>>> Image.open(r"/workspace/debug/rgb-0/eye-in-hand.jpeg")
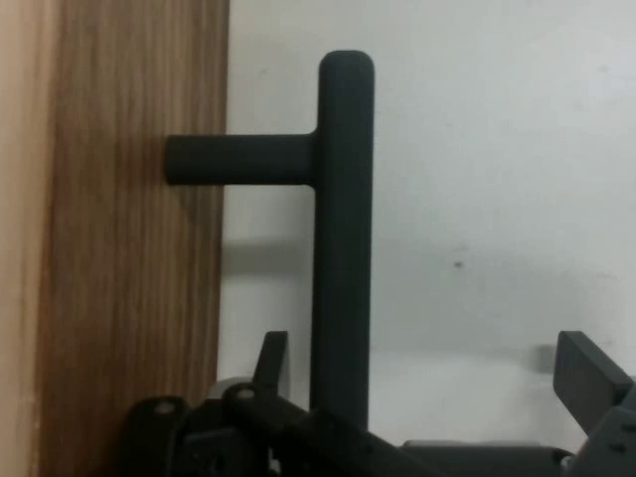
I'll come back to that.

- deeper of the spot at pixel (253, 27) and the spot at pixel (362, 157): the spot at pixel (253, 27)
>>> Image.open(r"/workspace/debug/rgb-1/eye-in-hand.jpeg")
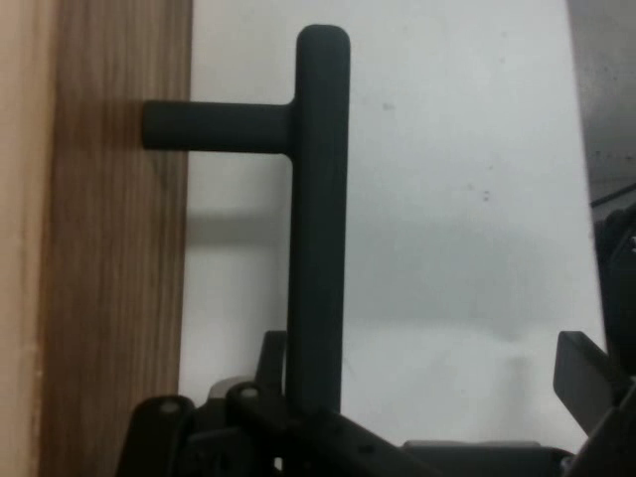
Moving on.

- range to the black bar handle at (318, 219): 131 millimeters
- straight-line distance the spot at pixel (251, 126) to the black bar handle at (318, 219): 29 millimeters
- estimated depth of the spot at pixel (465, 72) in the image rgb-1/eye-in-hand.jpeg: 235 millimeters
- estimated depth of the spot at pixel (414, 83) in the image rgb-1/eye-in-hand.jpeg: 236 millimeters
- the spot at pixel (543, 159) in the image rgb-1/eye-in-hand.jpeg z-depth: 232 millimeters
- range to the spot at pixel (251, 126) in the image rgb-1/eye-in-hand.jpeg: 141 millimeters
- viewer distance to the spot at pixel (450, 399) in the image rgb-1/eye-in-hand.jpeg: 227 millimeters
